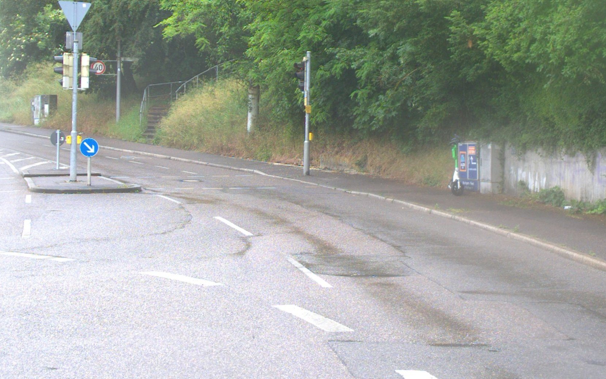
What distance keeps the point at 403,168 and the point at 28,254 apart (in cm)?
1820

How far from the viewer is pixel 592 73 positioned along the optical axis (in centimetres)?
1972

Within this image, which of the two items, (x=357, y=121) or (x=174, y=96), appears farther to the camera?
(x=174, y=96)

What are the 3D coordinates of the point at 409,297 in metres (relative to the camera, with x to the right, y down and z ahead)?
(1.05, 1.06, 12.43)

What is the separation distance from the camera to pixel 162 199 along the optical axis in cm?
2523

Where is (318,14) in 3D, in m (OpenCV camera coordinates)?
(0.46, -5.04, 36.32)

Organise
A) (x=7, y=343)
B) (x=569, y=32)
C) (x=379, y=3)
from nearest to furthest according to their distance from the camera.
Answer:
(x=7, y=343)
(x=569, y=32)
(x=379, y=3)

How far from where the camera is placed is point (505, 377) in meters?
8.63

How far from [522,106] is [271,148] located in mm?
15817

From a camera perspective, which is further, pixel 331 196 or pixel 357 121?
pixel 357 121

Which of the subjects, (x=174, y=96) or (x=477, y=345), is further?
(x=174, y=96)

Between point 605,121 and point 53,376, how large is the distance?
15447 mm

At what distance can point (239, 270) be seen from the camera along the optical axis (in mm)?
14382

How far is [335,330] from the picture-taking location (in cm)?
1033

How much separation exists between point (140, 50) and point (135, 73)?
5.02 meters

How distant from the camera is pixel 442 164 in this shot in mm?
30576

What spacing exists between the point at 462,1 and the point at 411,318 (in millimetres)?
14838

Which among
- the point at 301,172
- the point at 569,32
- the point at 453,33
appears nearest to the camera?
the point at 569,32

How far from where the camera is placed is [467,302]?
12.2m

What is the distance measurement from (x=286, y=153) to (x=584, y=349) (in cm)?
2971

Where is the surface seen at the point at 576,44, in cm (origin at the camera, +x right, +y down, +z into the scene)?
(423, -223, 1946)

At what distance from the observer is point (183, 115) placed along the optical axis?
4583 cm

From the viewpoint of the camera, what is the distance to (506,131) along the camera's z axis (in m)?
27.3
